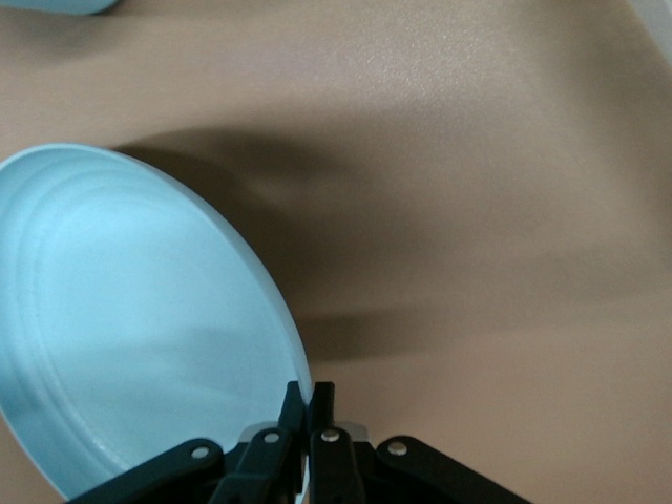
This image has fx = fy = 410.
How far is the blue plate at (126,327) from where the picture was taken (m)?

0.200 meters or so.

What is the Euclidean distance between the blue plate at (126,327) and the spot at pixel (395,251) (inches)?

About 5.4 inches, straight-line.

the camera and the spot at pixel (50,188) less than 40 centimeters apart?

yes

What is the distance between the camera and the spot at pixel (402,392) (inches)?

Depth: 8.9 inches.

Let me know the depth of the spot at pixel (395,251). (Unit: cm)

It's roughly 20.1 centimeters from the lens.

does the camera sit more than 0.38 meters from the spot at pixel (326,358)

no

